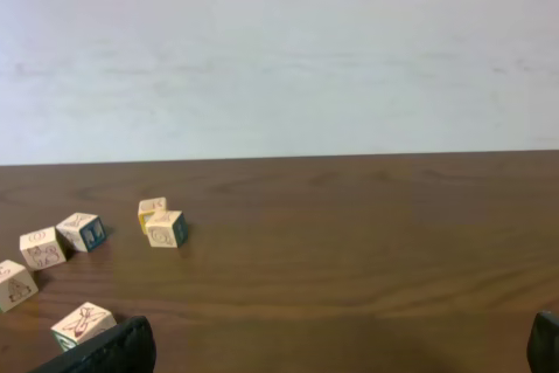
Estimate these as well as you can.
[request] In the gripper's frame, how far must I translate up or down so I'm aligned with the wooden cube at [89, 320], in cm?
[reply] For the arm to point straight at the wooden cube at [89, 320], its up/down shift in the gripper frame is 12.2 cm down.
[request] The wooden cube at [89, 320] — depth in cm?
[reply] It's about 28.1 cm away.
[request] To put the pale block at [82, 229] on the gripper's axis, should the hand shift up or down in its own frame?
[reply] In the end effector's frame, pointing straight at the pale block at [82, 229] requires the gripper to move down.
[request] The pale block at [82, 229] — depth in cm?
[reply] It's about 38.7 cm away.
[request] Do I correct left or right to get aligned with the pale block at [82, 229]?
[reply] It's left for the pale block at [82, 229].
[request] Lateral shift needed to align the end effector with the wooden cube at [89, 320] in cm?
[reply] 18.4 cm left to line up with the wooden cube at [89, 320].
